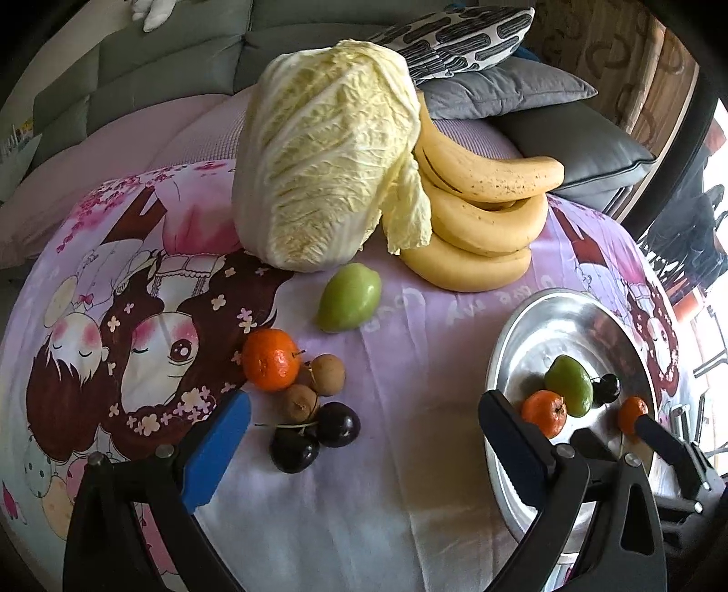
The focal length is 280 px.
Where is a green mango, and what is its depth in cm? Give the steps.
Position in the image: (349, 297)
Edges: (331, 333), (367, 267)
Size in pixels = √((367 − 331)² + (333 − 267)²) = 75 px
Actual size ≈ 5.2 cm
Depth = focal length × actual size ÷ size in pixels = 280 × 5.2 ÷ 75 = 19.4 cm
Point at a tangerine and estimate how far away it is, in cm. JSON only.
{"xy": [271, 360], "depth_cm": 15.5}
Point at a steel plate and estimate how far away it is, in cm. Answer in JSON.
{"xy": [514, 337], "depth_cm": 18.6}
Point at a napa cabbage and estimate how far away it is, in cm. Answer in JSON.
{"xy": [323, 164], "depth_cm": 12.1}
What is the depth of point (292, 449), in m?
0.144
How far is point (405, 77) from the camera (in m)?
0.102
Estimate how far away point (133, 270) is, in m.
0.200
